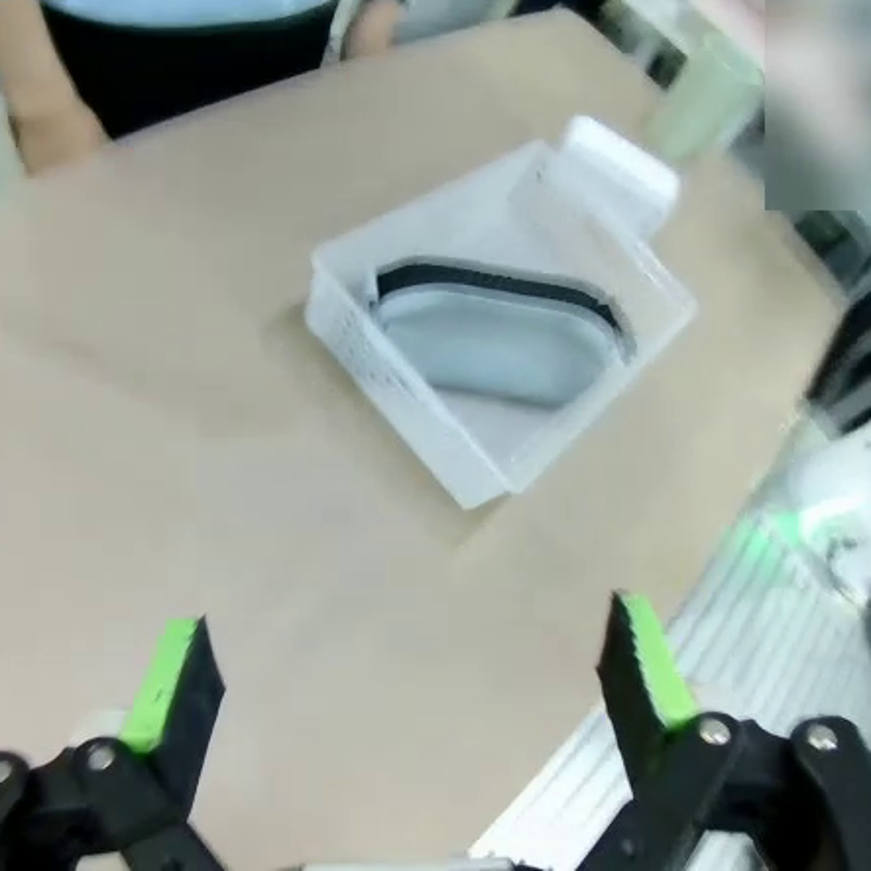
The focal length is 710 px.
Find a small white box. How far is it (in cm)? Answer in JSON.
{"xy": [571, 211], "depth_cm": 62.8}
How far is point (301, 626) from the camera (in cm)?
44.4
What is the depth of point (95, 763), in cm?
8.8
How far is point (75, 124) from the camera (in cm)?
56.5
